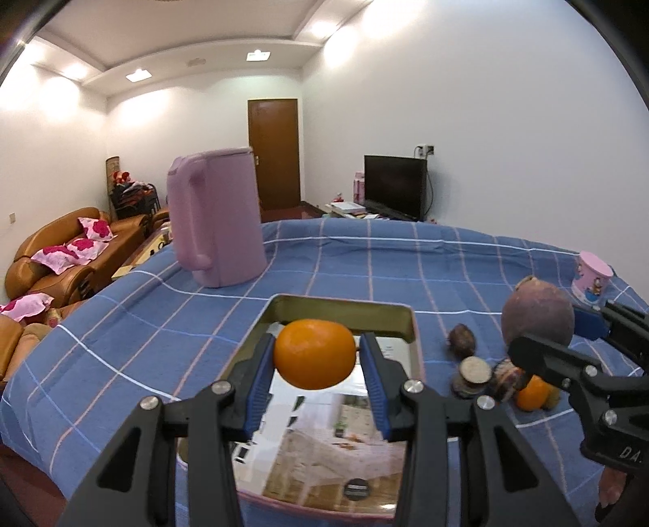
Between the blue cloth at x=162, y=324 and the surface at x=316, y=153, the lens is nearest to the blue cloth at x=162, y=324.
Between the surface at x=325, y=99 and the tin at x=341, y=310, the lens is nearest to the tin at x=341, y=310.
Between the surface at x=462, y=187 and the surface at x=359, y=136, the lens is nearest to the surface at x=462, y=187.
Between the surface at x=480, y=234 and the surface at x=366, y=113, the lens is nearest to the surface at x=480, y=234.
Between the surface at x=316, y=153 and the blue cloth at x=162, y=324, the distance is 3.8 meters.
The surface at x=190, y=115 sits 3.0 meters from the camera.
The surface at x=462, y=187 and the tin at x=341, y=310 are 1.5 meters apart.
